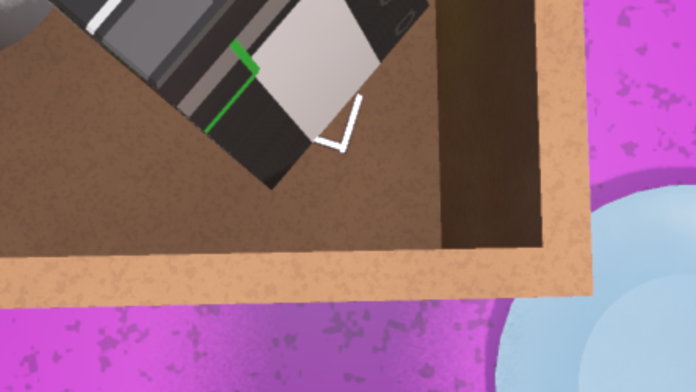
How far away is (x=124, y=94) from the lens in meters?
0.552

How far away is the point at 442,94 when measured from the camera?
0.539 meters

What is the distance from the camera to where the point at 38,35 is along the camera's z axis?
1.812 ft

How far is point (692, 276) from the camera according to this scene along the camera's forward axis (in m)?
0.555

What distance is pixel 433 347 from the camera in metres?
0.553

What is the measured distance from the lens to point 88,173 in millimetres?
550

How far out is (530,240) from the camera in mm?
353
